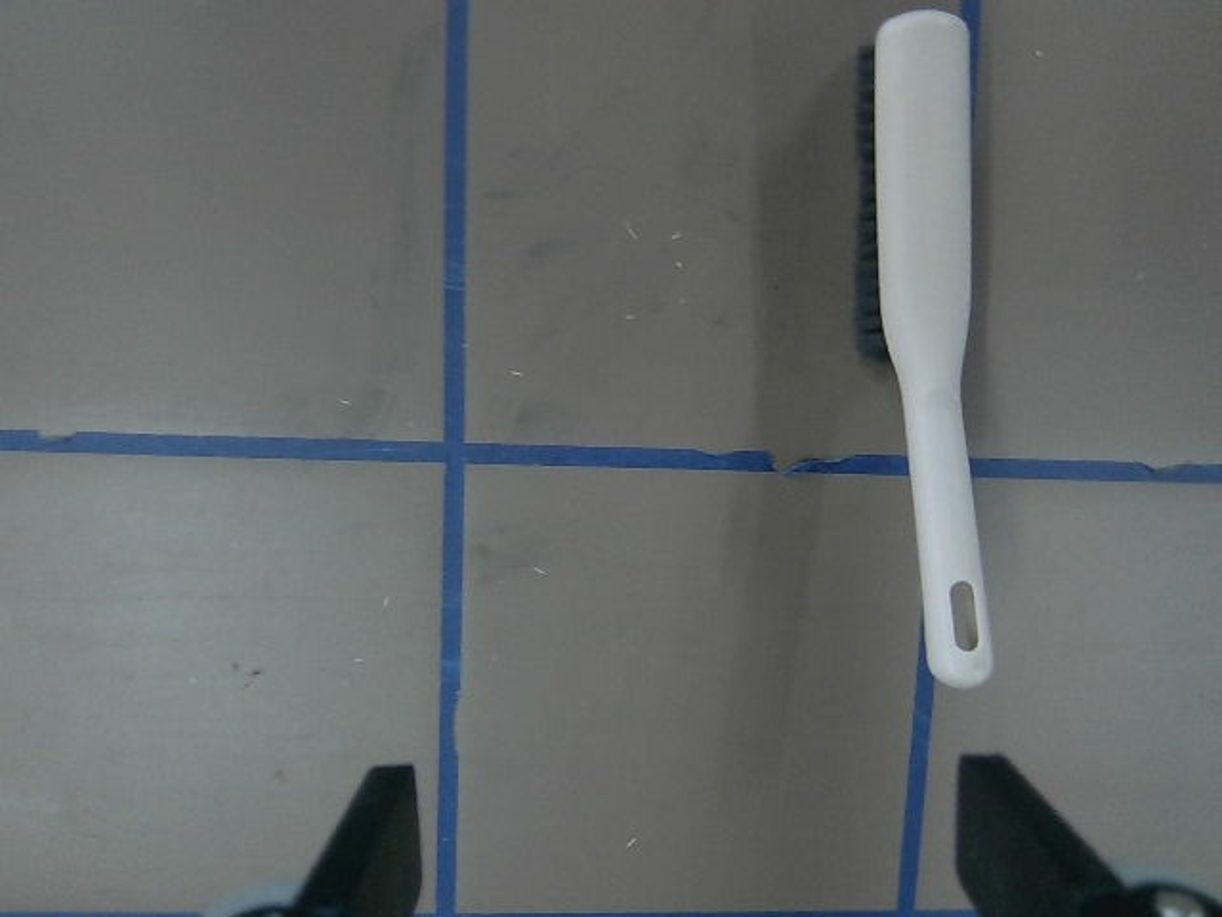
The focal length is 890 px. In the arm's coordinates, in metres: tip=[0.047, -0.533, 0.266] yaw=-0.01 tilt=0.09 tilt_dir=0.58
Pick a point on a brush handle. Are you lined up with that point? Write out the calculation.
Brush handle: pixel (923, 85)
Spot straight below the gripper: (604, 550)
Offset right in the picture ≈ 0.131 m
Offset up in the picture ≈ 0.196 m
Picture right, in the arm's axes = (cos(yaw), sin(yaw)) = (cos(-0.01), sin(-0.01)) = (1.000, -0.010)
Picture up, in the arm's axes = (-sin(yaw), cos(yaw)) = (0.010, 1.000)
Move = offset right × picture right + offset up × picture up = 0.131 × (1.000, -0.010) + 0.196 × (0.010, 1.000) = (0.133, 0.195) m
Target = tip + move = (0.047, -0.533) + (0.133, 0.195) = (0.180, -0.338) m
Length of the move = √(0.133² + 0.195²) = 0.236 m
Lined up (within 0.02 m)? 0.236 ≥ 0.02, so no
